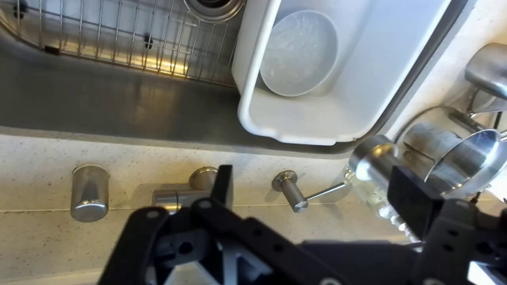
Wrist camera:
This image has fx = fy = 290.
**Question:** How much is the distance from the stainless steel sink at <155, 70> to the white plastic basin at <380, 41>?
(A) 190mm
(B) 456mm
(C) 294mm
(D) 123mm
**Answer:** B

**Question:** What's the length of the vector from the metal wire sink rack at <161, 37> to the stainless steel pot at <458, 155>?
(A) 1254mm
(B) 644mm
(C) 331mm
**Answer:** B

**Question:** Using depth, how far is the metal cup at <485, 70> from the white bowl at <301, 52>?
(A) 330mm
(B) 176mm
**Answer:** A

